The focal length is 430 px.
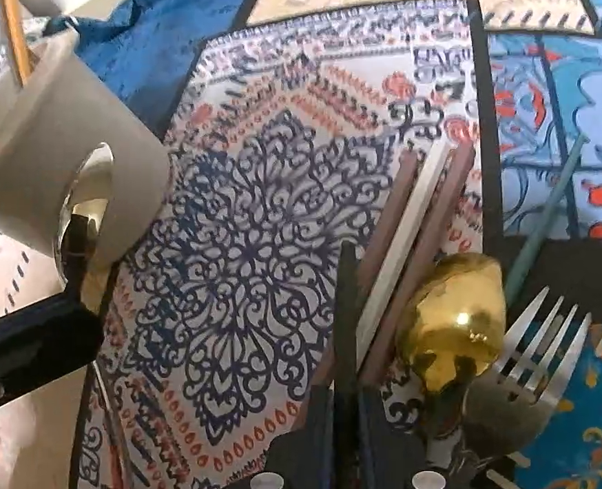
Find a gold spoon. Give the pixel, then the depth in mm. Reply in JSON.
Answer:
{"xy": [453, 329], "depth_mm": 121}

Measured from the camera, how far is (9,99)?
0.567ft

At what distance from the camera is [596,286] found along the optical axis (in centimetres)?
11.5

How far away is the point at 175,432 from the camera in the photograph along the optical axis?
0.15 m

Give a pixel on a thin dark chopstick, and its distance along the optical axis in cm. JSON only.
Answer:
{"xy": [348, 308], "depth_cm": 12.9}

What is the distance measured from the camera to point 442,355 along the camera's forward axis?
0.12m

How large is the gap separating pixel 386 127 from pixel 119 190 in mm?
120

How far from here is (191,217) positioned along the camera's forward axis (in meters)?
0.19

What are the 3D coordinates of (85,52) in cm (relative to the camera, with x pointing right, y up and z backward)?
(-20.8, 18.8, -34.1)

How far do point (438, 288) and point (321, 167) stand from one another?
2.93 inches

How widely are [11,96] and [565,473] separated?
28.2 centimetres

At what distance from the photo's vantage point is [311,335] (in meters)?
0.15

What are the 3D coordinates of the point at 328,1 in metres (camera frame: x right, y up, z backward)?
(0.014, 0.153, -0.236)

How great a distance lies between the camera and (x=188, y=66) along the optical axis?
25.8cm

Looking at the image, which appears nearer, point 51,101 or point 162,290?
point 51,101

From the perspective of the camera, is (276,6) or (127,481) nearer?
(127,481)

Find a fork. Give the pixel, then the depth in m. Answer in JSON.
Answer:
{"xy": [536, 350], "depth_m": 0.115}

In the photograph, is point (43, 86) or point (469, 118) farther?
point (469, 118)

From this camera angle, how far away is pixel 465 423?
105mm

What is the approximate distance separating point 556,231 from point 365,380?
84 millimetres
